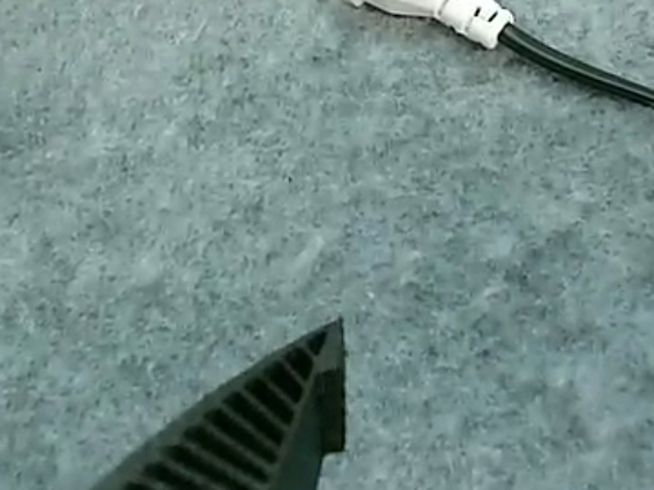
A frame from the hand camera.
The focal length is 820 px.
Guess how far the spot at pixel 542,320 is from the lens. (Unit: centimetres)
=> Approximately 16.6cm.
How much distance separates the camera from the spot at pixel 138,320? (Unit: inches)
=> Approximately 7.4in.
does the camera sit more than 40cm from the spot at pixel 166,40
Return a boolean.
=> False
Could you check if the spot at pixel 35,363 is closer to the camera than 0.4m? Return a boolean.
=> True
